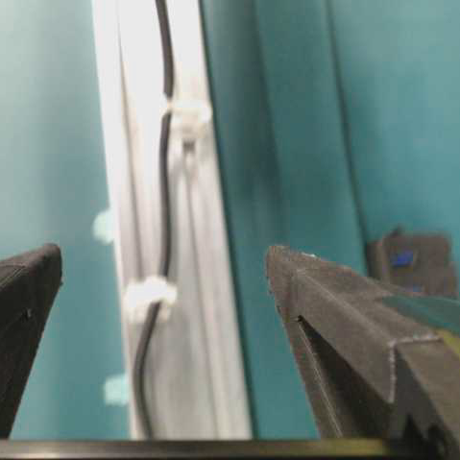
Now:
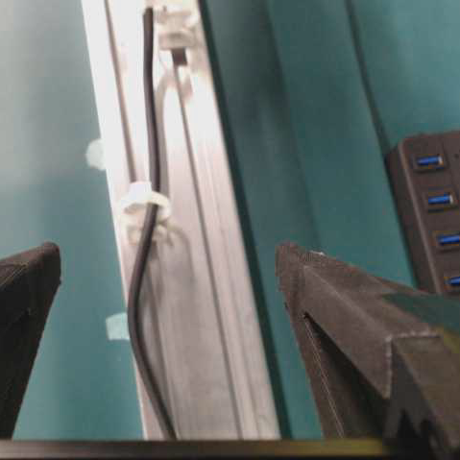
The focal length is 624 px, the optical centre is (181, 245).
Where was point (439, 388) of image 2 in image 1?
on the gripper
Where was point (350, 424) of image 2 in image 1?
on the gripper
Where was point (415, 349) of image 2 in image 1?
on the gripper
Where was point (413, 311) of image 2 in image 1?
on the gripper
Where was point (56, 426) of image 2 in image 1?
out of view
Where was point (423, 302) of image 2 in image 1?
on the gripper
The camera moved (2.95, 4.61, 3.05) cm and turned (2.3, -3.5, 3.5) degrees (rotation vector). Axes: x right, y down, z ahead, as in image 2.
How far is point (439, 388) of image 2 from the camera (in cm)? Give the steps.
Match in image 1: it moves with the camera, so can't triangulate
Estimated depth: about 7.4 cm
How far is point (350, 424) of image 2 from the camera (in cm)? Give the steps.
Match in image 1: it moves with the camera, so can't triangulate
Estimated depth: about 11.4 cm
